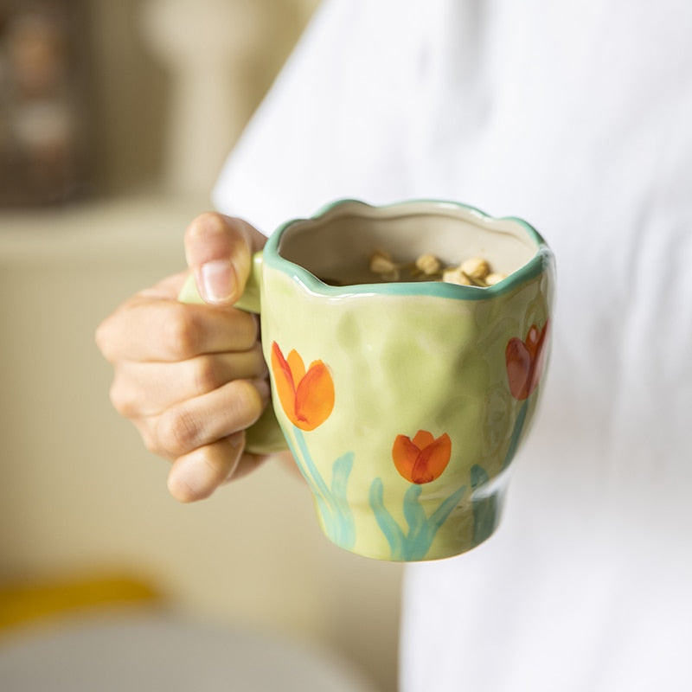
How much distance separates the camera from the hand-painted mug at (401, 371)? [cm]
About 42.4 cm.
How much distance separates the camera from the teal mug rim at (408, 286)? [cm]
About 41.4 cm.
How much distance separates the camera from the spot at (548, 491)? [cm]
About 62.6 cm.
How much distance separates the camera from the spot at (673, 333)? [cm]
About 55.6 cm.
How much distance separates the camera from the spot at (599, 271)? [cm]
About 56.7 cm.
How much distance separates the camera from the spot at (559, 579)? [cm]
About 63.1 cm.
